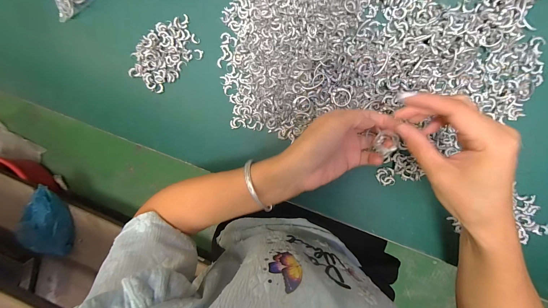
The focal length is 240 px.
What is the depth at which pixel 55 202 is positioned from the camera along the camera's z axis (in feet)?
3.040

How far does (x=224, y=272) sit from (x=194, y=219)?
0.074 metres

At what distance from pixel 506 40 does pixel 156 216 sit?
464 millimetres

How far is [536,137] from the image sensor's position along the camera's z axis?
29.8 centimetres

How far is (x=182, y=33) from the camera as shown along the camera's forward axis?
0.329m

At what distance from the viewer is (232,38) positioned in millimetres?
322

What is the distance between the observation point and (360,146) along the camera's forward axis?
0.266 metres

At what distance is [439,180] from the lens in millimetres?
199

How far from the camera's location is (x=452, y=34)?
0.881ft

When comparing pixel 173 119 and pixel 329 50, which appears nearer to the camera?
pixel 329 50

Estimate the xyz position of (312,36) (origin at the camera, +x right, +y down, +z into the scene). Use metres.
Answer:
(0.049, -0.147, 0.296)

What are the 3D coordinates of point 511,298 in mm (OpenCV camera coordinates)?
(228, 139, 226)

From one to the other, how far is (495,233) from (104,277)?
354mm

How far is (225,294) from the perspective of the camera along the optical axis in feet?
0.715

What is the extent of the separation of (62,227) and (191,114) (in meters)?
1.016

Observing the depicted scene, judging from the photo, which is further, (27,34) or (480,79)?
(27,34)

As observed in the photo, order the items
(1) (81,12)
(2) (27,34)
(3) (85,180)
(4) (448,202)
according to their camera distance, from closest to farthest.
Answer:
1. (4) (448,202)
2. (1) (81,12)
3. (2) (27,34)
4. (3) (85,180)

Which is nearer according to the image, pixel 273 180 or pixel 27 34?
pixel 273 180

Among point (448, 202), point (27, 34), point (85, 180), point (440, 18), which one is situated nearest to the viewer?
point (448, 202)

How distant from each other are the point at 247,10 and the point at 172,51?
0.391 feet

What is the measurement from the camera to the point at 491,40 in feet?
0.908

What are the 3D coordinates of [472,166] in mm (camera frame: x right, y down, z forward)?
(154, 9, 183)

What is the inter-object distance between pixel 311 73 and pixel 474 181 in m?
0.197
